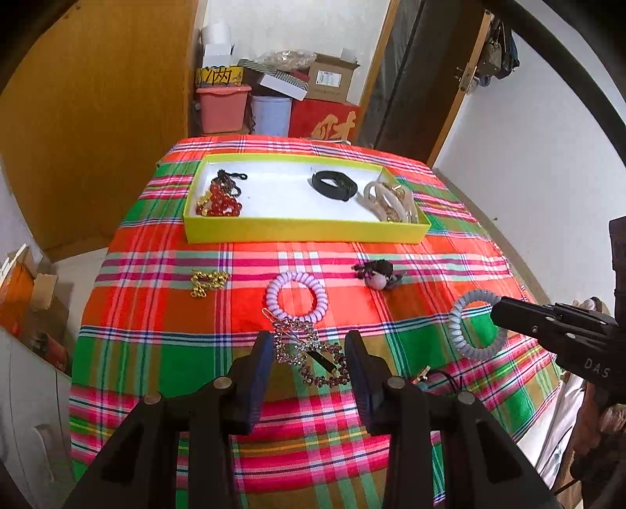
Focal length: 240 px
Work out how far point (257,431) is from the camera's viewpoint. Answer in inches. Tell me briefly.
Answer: From the lens, point (257,431) is about 5.2 inches away.
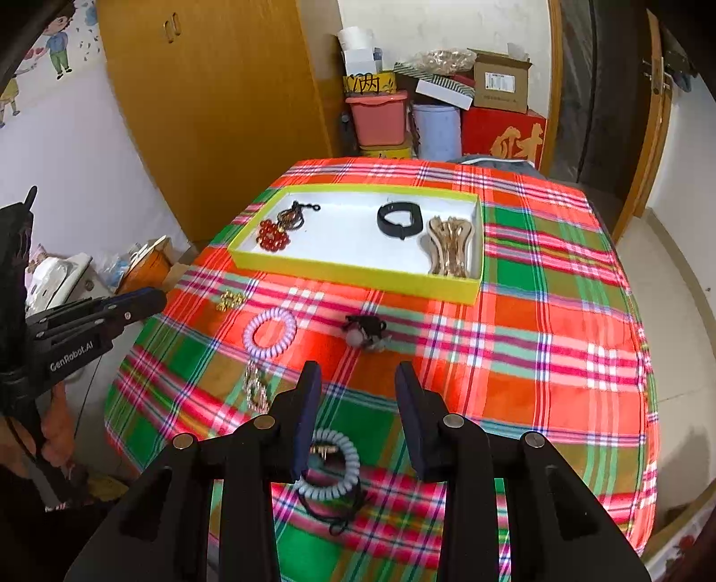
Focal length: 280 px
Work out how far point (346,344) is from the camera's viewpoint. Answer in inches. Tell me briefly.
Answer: From the lens, point (346,344) is about 9.3 inches away.
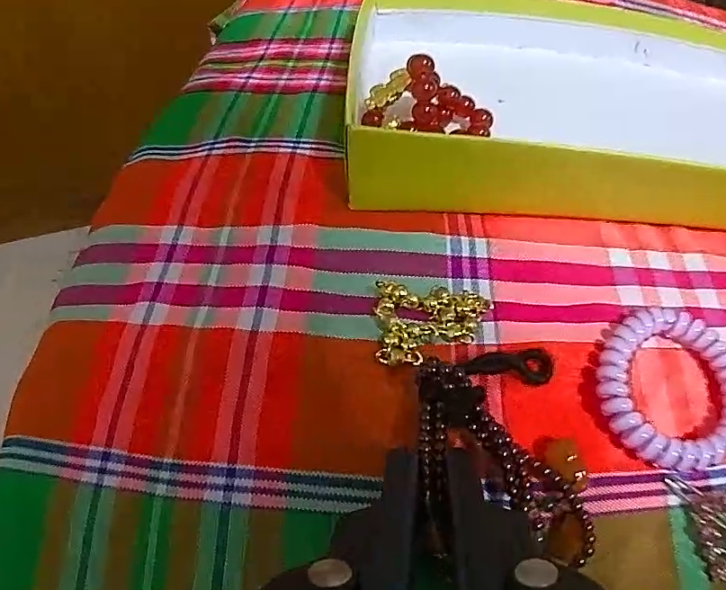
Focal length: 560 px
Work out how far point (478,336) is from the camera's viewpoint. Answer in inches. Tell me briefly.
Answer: From the lens, point (478,336) is about 6.3 inches away.
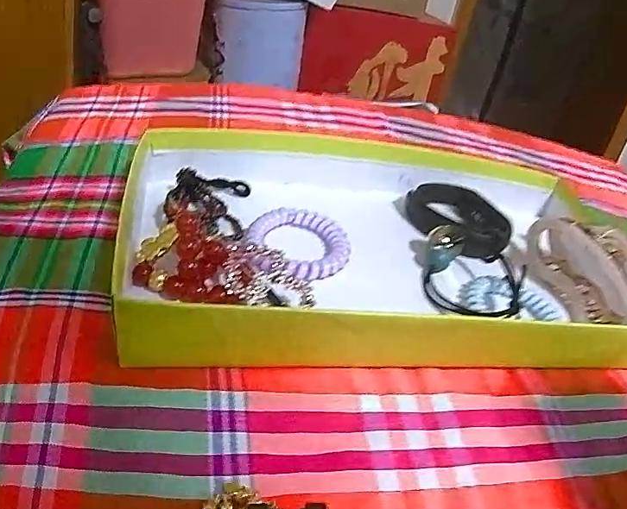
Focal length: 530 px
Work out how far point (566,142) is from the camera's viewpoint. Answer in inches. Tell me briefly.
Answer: From the lens, point (566,142) is about 80.8 inches away.
